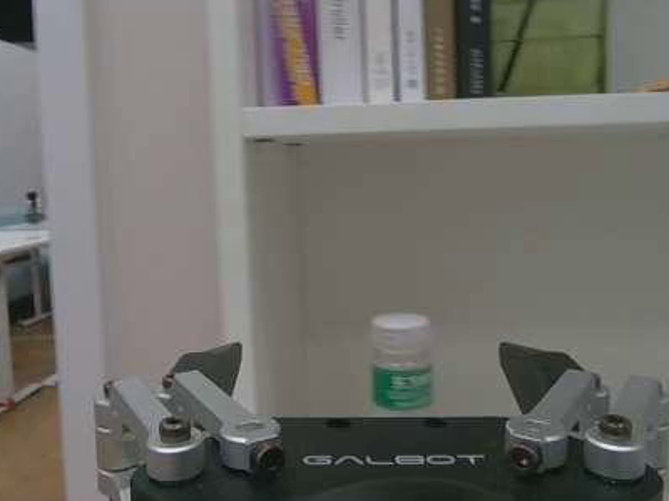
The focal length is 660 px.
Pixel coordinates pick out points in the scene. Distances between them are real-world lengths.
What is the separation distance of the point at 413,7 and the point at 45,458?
2406mm

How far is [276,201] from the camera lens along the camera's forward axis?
50.4 centimetres

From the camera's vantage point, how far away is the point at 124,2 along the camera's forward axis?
631mm

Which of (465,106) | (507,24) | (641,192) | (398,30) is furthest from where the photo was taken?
(641,192)

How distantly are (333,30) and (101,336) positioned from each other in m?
0.403

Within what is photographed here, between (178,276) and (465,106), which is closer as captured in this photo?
(465,106)

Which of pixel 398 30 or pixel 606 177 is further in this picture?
pixel 606 177

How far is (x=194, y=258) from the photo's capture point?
0.660 meters

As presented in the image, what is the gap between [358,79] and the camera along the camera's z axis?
1.447 feet

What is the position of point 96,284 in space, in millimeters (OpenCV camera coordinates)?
(-240, 34, 660)

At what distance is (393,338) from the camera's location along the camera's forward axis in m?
0.427

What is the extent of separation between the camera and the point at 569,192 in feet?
2.009

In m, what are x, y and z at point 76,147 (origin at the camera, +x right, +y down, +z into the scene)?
(-0.256, -0.102, 0.642)

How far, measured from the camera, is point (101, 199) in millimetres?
659

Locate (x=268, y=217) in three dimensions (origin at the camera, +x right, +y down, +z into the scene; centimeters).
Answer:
(-4.8, -2.4, 47.3)

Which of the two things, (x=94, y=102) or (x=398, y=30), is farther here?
(x=94, y=102)

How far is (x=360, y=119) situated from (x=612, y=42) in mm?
331

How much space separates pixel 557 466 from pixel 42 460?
2.574 meters

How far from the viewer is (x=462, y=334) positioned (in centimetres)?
63.9

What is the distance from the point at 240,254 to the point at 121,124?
31.6 cm

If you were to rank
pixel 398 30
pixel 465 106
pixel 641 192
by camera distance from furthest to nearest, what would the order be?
pixel 641 192 > pixel 398 30 > pixel 465 106

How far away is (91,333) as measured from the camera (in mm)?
667

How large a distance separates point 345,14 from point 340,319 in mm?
310
